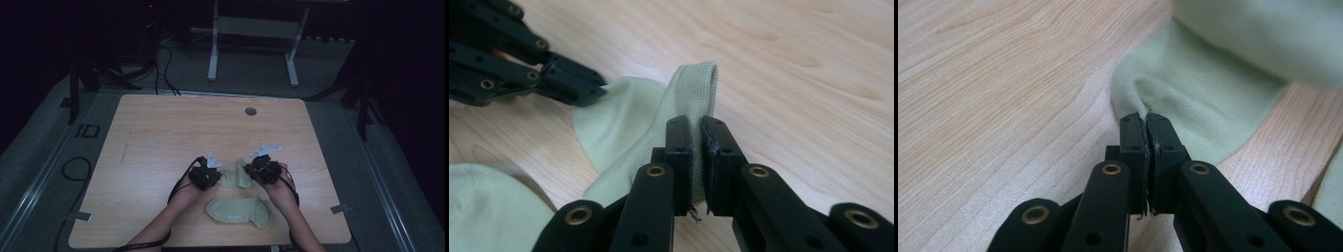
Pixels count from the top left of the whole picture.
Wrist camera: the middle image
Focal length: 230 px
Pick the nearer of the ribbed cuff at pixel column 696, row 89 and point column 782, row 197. point column 782, row 197
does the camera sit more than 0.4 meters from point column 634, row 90 no
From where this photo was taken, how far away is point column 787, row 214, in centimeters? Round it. 5 centimeters
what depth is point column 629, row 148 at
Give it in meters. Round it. 0.16 meters
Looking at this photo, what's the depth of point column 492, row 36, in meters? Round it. 0.14 meters
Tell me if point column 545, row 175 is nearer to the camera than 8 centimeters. no
